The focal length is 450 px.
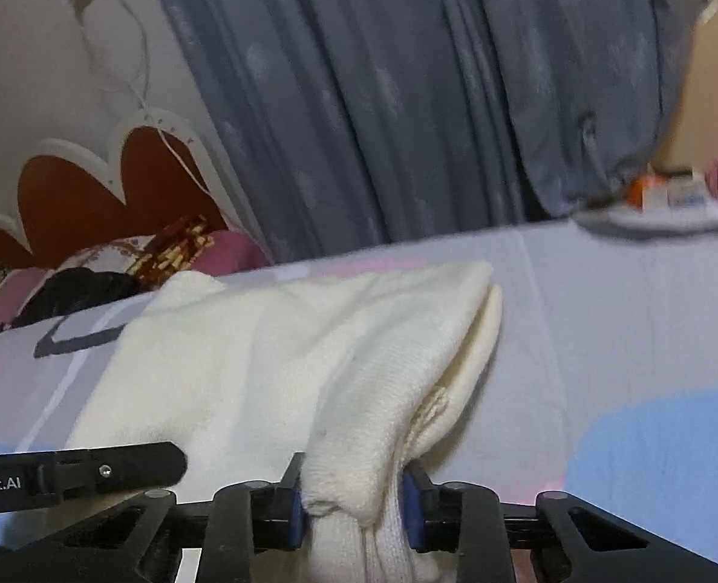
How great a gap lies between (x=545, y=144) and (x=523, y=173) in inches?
4.29

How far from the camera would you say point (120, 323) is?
41.0 centimetres

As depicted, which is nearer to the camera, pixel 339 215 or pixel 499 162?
pixel 499 162

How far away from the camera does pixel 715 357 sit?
164 mm

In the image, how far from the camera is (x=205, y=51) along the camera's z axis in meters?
1.024

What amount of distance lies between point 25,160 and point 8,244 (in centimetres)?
44.2

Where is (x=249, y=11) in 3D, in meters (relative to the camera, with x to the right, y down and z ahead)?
(-0.262, -0.704, 0.932)

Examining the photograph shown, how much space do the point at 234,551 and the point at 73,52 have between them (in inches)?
66.02

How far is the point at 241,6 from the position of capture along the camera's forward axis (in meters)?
0.922

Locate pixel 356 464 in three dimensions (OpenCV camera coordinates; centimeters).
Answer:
(-0.1, 4.3, 10.7)

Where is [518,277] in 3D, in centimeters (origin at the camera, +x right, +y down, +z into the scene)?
(9.8, -1.0, 26.3)

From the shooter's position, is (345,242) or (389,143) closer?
(389,143)

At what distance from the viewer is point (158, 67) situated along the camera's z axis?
1.157 m

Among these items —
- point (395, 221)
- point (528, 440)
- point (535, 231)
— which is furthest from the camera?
point (395, 221)

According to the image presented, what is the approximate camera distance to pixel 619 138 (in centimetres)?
86.7

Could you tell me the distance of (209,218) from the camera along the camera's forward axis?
1.349 meters

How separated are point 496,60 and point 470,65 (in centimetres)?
6.4

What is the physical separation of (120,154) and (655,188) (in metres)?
1.542

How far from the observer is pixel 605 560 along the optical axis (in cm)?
5.9

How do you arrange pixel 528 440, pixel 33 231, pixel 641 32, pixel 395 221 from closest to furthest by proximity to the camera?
pixel 528 440
pixel 641 32
pixel 395 221
pixel 33 231

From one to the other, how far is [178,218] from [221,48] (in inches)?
22.76

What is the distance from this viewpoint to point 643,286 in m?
0.221

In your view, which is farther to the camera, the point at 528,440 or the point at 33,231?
the point at 33,231
